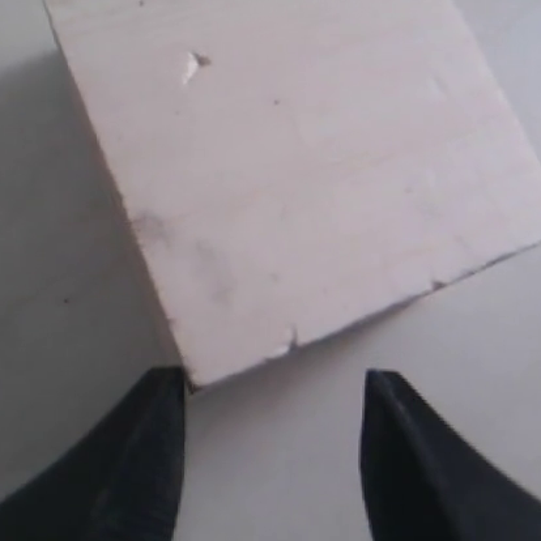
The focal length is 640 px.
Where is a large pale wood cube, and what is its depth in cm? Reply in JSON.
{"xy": [319, 156], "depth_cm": 12.4}
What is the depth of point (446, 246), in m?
0.12
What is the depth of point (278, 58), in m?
0.13
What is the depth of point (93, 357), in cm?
18.1
